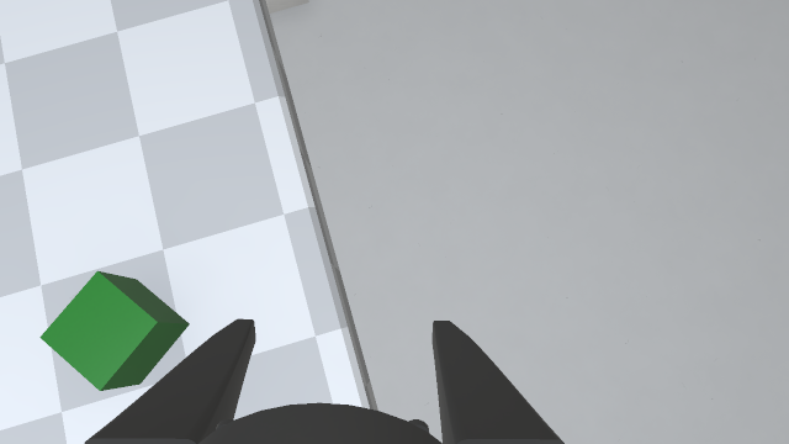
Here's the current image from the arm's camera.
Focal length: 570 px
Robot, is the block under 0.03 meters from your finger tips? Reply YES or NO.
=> NO
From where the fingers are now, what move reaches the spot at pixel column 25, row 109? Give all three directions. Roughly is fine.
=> Left by 0.11 meters; up by 0.05 meters; forward by 0.06 meters
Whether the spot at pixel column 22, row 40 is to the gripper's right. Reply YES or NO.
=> NO
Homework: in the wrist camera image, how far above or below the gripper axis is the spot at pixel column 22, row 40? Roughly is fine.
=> Up by 0.07 meters
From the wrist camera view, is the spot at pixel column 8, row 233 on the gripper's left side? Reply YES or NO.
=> YES
